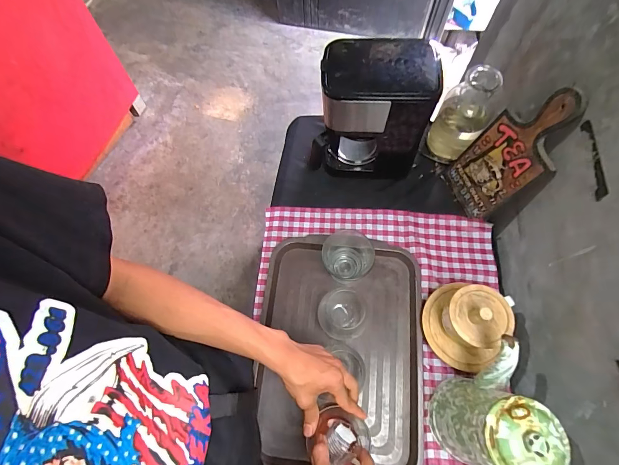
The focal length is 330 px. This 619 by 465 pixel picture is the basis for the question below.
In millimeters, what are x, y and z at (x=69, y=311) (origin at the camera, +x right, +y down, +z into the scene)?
(-204, 67, 277)

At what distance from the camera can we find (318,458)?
39.8 centimetres

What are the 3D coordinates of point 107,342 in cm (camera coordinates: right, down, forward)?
(-18.9, 10.3, 30.6)

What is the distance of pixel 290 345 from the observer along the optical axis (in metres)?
0.448

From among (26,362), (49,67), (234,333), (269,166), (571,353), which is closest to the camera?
(26,362)

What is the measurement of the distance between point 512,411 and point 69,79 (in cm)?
159.1

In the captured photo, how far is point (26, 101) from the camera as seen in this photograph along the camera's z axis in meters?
1.107

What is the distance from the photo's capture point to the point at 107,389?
299 mm

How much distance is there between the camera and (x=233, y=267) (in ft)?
4.545

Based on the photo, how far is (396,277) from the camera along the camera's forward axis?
65.8cm

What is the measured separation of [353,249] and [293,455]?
15.02 inches

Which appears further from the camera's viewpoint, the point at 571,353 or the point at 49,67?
the point at 49,67

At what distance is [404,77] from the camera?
0.529 metres

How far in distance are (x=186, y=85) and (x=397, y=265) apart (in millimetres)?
1450

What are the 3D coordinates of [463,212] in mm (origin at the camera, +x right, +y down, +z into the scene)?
(332, -44, 704)

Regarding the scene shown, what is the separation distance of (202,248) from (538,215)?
3.944 feet

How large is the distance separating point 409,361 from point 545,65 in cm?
58.9

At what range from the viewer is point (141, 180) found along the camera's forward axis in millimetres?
1490

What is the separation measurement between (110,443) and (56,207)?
222mm

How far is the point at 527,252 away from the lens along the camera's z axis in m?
0.596

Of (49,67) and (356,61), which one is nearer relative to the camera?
(356,61)

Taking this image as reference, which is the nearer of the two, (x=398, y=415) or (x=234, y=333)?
(x=234, y=333)

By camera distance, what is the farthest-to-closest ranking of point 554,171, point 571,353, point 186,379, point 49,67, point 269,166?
point 269,166, point 49,67, point 554,171, point 571,353, point 186,379
